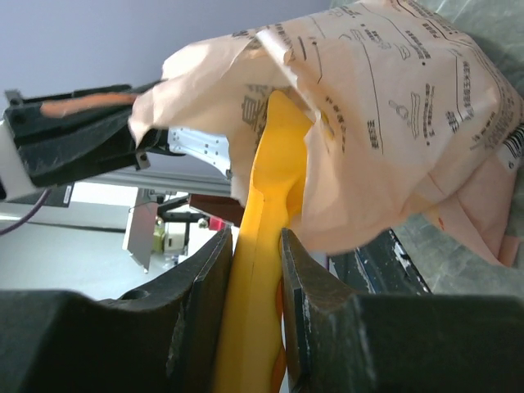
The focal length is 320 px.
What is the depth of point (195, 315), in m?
0.072
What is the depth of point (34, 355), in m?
0.030
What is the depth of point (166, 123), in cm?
19.3
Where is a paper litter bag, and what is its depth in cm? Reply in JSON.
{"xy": [413, 112], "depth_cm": 17.6}
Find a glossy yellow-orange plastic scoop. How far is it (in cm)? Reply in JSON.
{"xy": [250, 366], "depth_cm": 9.7}
